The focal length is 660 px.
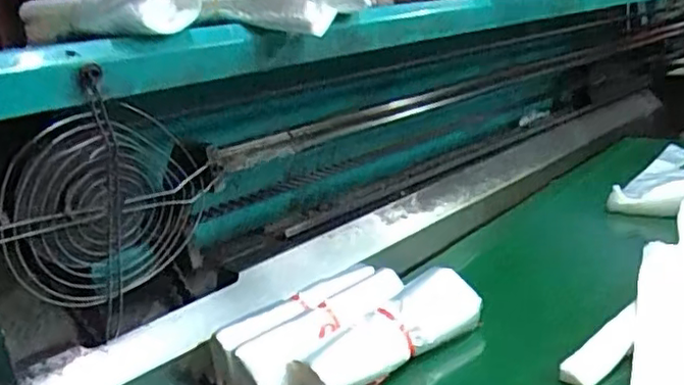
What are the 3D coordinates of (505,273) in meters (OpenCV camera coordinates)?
(0.216, 0.107, 0.860)

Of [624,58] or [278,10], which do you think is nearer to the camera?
[278,10]

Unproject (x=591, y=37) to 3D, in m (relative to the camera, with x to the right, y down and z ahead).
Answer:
(0.450, -0.279, 1.162)

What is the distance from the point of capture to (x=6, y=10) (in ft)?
4.446

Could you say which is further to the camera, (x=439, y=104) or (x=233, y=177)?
(x=439, y=104)

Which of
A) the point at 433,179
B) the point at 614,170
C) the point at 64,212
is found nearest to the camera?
the point at 64,212

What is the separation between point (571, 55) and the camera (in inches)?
43.07

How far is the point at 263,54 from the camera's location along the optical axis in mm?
637

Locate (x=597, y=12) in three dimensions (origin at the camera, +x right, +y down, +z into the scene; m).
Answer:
(0.473, -0.331, 1.190)

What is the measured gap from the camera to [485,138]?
104.8 cm

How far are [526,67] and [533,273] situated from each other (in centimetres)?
35.3

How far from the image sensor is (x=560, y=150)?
1.107m

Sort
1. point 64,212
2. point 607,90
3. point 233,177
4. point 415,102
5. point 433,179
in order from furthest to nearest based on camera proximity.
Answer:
point 607,90 > point 433,179 > point 415,102 > point 233,177 > point 64,212

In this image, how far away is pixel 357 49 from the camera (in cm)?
67.8

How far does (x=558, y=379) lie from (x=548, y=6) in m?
0.625

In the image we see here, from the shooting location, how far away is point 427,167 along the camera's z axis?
96.1cm

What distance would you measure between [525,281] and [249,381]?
40.3 centimetres

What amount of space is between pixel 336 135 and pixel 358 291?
186 mm

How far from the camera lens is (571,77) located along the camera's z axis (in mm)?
1076

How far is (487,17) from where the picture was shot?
0.932 meters

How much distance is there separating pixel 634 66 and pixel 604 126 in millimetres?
216

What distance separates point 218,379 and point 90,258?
18.0 cm

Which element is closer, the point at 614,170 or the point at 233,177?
the point at 233,177
